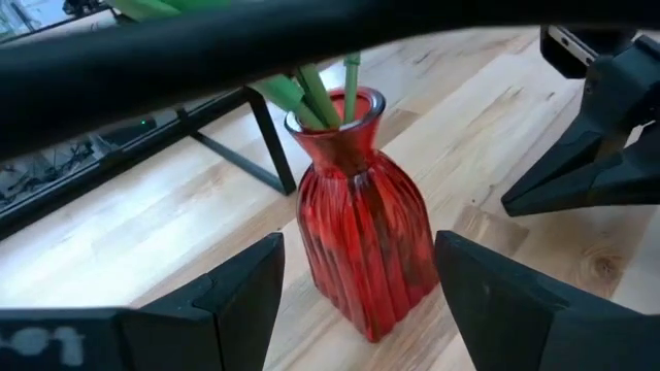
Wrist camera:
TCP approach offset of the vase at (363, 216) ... 0.027m
